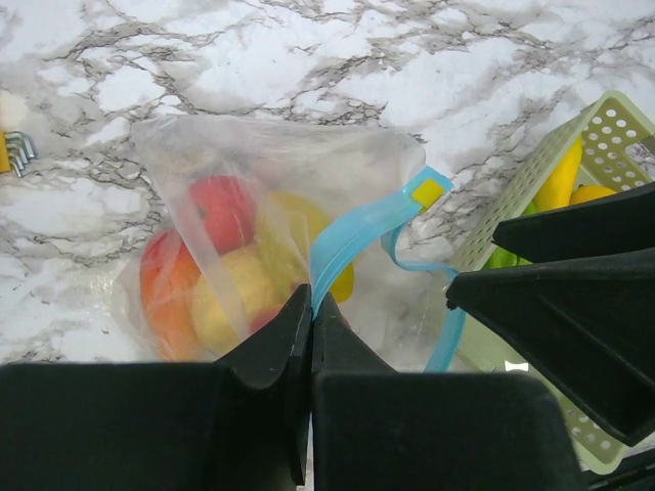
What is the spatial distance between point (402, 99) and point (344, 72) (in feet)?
0.221

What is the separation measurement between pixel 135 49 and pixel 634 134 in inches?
19.28

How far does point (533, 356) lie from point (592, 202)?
0.093 m

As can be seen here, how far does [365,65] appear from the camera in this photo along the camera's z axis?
415mm

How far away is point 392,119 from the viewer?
0.416m

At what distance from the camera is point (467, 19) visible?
1.464 feet

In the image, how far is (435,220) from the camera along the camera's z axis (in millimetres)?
416

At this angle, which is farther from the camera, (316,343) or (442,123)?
(442,123)

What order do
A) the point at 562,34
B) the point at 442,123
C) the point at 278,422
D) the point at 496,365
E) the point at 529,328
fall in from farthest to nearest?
the point at 562,34 > the point at 442,123 > the point at 496,365 > the point at 529,328 > the point at 278,422

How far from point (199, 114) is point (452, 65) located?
0.903 feet

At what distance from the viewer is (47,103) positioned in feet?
1.141

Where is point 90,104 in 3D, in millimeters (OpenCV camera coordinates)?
(-215, -130, 355)

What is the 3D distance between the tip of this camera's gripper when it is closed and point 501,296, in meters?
0.073

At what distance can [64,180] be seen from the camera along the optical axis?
346 millimetres

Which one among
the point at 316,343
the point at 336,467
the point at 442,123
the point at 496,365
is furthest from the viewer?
the point at 442,123

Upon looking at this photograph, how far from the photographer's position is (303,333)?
98mm

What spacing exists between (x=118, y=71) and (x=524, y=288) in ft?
1.266

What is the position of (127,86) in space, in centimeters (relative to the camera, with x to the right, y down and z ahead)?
(-18.6, -15.0, 36.3)

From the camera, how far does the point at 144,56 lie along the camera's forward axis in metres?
0.369

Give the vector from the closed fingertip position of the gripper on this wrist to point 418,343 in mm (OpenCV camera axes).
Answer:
(94, 74, 251)

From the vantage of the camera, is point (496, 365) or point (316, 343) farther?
point (496, 365)

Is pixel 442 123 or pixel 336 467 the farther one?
pixel 442 123

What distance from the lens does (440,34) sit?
17.21 inches

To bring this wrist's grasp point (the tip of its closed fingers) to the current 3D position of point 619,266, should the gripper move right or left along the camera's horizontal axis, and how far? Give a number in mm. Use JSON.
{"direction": "right", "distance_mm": 98}

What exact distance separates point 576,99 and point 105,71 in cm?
50.7

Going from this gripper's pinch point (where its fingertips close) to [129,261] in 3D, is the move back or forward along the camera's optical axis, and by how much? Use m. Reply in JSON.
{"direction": "forward", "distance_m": 0.202}

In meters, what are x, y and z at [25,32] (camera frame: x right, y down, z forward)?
(-0.268, -0.192, 0.349)
